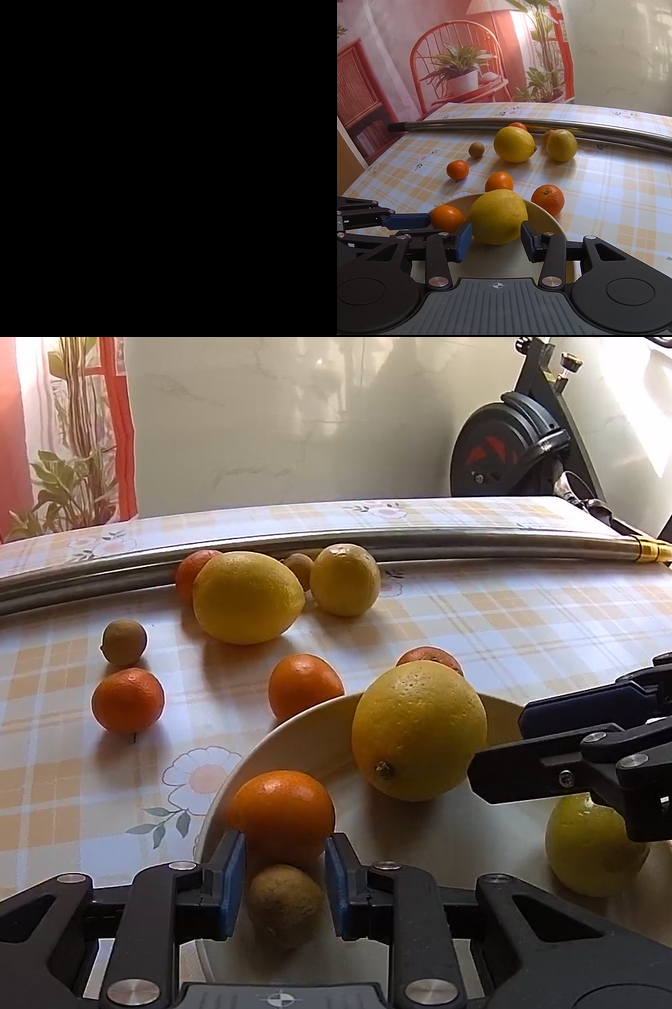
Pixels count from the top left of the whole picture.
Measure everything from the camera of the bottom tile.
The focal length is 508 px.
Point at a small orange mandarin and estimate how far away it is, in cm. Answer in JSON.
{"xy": [283, 815], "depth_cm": 16.7}
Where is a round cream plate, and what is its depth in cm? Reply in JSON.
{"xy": [461, 875], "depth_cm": 18.8}
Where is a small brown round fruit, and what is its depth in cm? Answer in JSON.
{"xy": [285, 906], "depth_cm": 15.4}
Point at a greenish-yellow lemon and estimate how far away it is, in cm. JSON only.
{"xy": [589, 849], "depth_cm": 16.0}
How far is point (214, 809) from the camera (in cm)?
18.0
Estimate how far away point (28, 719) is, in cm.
25.0
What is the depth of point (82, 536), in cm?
42.7
